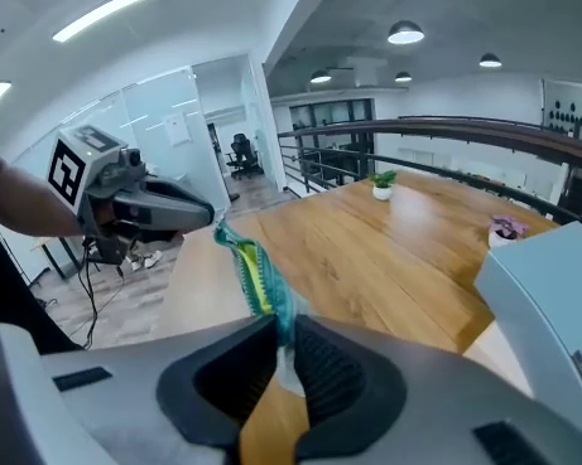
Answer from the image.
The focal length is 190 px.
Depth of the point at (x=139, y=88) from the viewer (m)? The point at (x=139, y=88) has a depth from the camera of 1.796 m.
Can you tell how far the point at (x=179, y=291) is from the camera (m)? In camera coordinates, the point at (x=179, y=291) has a depth of 0.387 m.
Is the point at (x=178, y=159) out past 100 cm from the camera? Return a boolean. true
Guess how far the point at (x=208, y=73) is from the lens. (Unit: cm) The estimated depth of the point at (x=208, y=73) from the camera is 329.6 cm.
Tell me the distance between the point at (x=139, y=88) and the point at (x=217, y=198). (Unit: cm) The point at (x=139, y=88) and the point at (x=217, y=198) sit about 201.2 cm from each other.
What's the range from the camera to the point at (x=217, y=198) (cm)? The depth of the point at (x=217, y=198) is 284.9 cm.
